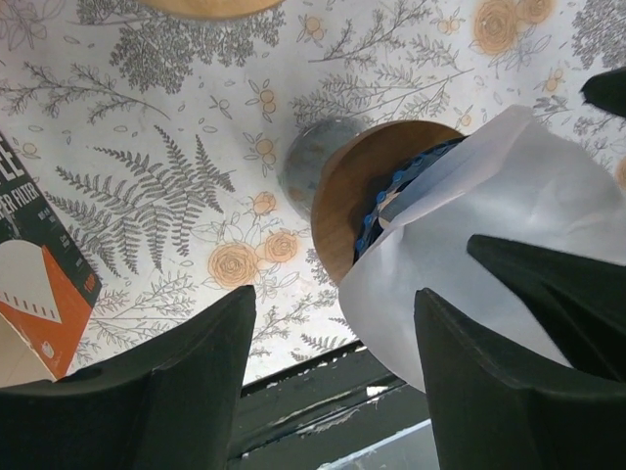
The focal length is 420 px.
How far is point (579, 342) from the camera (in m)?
0.129
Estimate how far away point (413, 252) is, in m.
0.159
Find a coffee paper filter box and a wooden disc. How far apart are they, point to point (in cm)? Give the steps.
Coffee paper filter box: pixel (12, 283), depth ≈ 20.8 cm
Wooden disc: pixel (361, 166), depth ≈ 19.7 cm
Difference in the image plane ≈ 18.3 cm
Depth difference = 20.8 - 19.7 = 1.1 cm
Straight-line distance = √(difference in the image plane² + depth difference²) = √(18.3² + 1.1²) = 18.3 cm
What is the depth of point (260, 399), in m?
0.391
